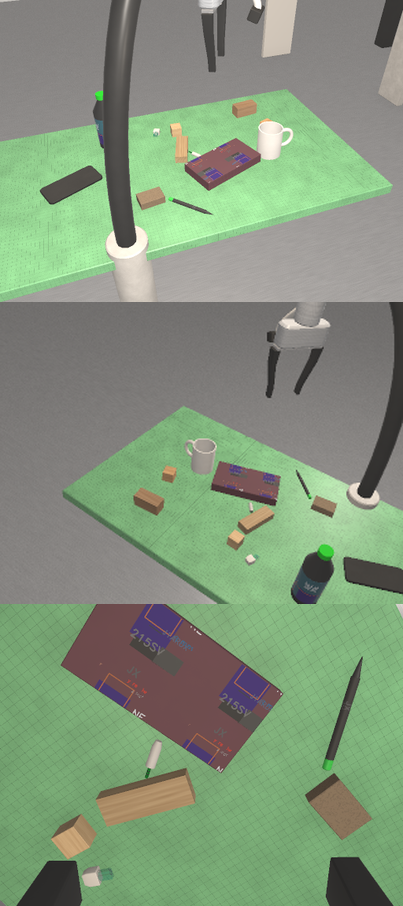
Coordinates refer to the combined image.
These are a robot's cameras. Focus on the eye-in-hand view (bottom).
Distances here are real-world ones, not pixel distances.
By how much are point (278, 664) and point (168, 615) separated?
0.384 ft

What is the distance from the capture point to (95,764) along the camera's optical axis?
0.440 meters

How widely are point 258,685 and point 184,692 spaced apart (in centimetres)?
7.0

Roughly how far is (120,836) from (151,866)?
0.053 meters

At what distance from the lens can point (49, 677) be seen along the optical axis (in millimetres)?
410

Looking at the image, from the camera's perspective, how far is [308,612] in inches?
15.09

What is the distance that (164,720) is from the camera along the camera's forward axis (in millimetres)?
394

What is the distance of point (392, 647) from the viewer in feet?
1.285

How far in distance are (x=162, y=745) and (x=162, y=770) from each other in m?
0.029

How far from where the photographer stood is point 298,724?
1.377 ft

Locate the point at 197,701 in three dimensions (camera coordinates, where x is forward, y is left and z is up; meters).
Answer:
(0.387, 0.004, 0.051)

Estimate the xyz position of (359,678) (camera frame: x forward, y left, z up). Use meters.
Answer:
(0.395, -0.155, 0.074)

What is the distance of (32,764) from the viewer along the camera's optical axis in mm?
441

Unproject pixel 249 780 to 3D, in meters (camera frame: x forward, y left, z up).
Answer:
(0.442, -0.053, -0.027)

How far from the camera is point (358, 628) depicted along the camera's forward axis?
38.7cm

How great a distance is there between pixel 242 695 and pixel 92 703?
0.153 metres

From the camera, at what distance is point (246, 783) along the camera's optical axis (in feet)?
1.454
